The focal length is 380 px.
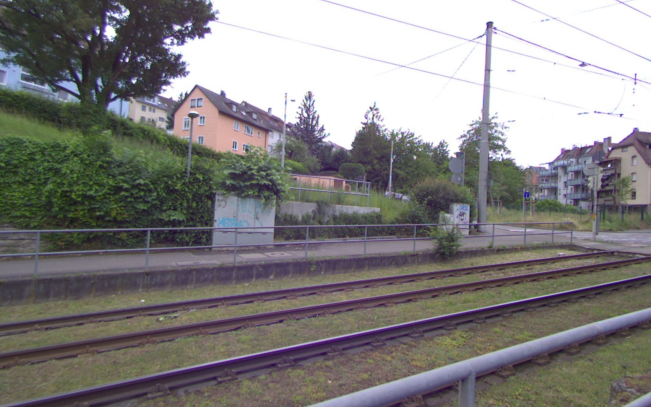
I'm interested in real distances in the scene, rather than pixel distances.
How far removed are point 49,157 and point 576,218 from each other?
33.2m

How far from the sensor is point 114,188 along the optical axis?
10.2m

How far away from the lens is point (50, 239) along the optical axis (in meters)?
9.64

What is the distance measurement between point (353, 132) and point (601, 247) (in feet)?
177

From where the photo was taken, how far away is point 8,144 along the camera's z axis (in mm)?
9322

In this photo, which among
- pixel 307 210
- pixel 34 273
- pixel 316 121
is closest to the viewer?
pixel 34 273

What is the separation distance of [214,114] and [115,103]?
14.5 metres

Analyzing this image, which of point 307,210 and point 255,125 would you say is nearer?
point 307,210

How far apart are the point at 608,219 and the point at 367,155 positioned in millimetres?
33748

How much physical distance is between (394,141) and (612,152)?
4959 cm

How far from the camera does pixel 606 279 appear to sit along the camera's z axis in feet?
33.7

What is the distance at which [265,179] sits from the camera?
39.6 ft

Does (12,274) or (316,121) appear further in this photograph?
(316,121)

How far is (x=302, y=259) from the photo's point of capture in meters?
10.1

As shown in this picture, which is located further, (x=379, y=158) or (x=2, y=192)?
(x=379, y=158)

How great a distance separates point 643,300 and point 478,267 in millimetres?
4124

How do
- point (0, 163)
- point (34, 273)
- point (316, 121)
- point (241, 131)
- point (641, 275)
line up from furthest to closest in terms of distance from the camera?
point (316, 121)
point (241, 131)
point (641, 275)
point (0, 163)
point (34, 273)

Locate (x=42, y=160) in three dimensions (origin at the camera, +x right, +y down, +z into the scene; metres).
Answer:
(-7.34, -1.07, 9.59)

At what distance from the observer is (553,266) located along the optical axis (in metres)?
11.9

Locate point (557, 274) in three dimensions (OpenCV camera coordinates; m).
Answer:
(6.58, 1.93, 10.84)

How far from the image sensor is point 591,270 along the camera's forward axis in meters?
11.4

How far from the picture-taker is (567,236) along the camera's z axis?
1717 cm

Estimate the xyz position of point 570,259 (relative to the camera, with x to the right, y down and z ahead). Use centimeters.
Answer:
(833, 184, 1300)
